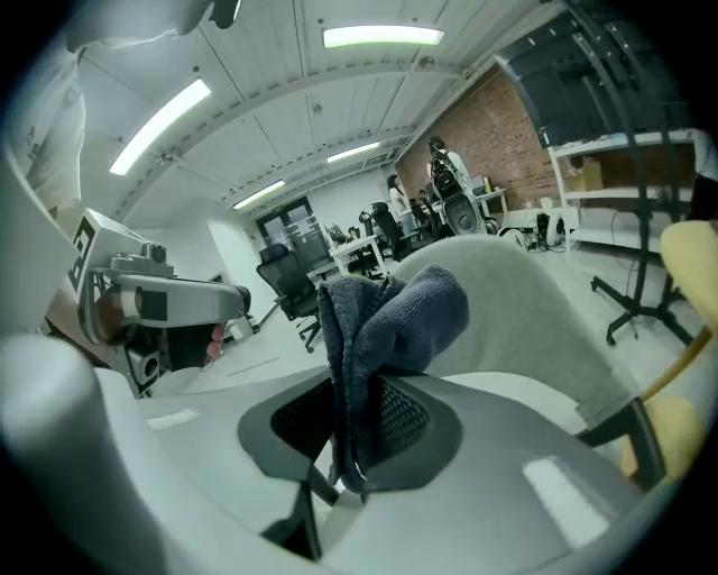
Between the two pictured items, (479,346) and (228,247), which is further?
(228,247)

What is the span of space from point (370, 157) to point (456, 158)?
3305 millimetres

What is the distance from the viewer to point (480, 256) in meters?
0.23

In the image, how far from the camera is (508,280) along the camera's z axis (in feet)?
0.68

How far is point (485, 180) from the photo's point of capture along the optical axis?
196.3cm

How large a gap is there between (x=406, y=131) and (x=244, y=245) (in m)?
4.66

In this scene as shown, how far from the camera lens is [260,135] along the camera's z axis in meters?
1.82

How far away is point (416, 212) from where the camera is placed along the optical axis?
3.51 metres

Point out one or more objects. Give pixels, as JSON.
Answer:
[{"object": "cloth", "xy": [386, 319]}]

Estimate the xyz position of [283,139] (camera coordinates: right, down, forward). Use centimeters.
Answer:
(-120.5, -233.1, 216.9)

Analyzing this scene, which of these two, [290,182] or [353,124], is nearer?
[353,124]

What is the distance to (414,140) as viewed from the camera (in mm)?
3219

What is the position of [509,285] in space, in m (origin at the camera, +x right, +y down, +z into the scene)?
(0.235, 0.006, 0.208)

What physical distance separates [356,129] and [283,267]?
307.0 centimetres

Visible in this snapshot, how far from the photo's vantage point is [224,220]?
299.5cm

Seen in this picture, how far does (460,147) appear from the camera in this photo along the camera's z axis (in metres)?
2.32

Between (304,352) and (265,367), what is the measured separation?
510 millimetres

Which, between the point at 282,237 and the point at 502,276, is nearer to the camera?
the point at 502,276
